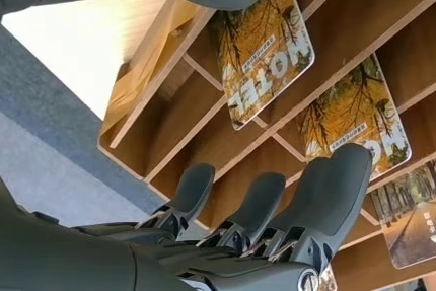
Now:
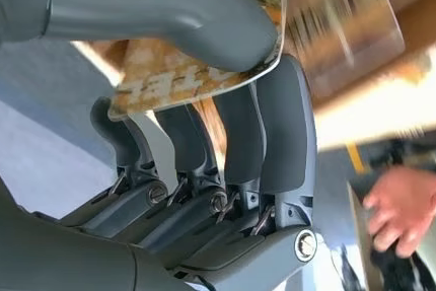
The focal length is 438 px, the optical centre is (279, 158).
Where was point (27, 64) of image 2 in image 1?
[84, 118]
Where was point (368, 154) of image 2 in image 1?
hidden
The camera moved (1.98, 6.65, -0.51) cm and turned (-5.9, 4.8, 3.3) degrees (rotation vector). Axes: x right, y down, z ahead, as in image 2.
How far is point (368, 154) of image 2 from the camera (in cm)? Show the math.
Match in image 1: hidden, so can't triangulate
Depth by eye: about 216.1 cm
